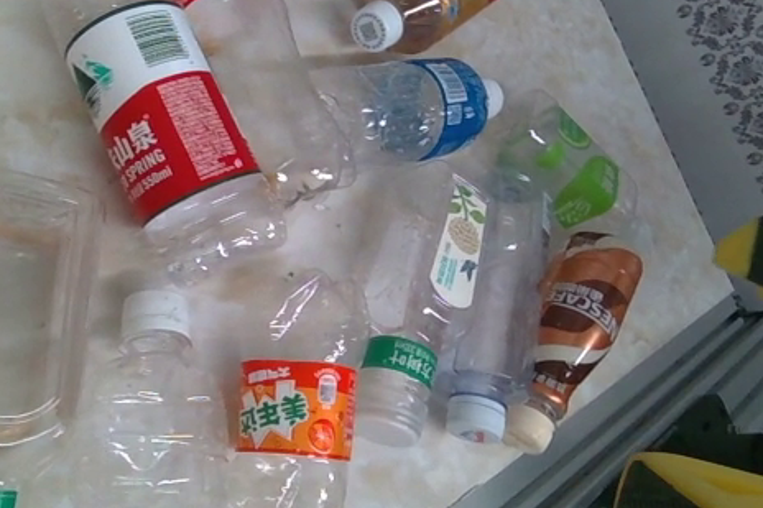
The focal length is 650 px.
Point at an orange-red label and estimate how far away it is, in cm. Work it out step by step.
Location: (296, 403)
Opposite edges: (243, 405), (354, 412)
Apparent size = √((354 − 243)² + (412 − 405)²) = 111 px
Actual size ≈ 5.1 cm
Depth = focal length × actual size ÷ apparent size = 650 × 5.1 ÷ 111 = 29.9 cm
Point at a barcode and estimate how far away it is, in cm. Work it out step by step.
Location: (155, 32)
Opposite edges: (146, 13), (168, 61)
Apparent size = √((168 − 146)² + (61 − 13)²) = 53 px
Actual size ≈ 2.4 cm
Depth = focal length × actual size ÷ apparent size = 650 × 2.4 ÷ 53 = 29.4 cm
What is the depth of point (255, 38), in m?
0.352
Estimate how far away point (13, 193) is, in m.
0.298
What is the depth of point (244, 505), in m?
0.289
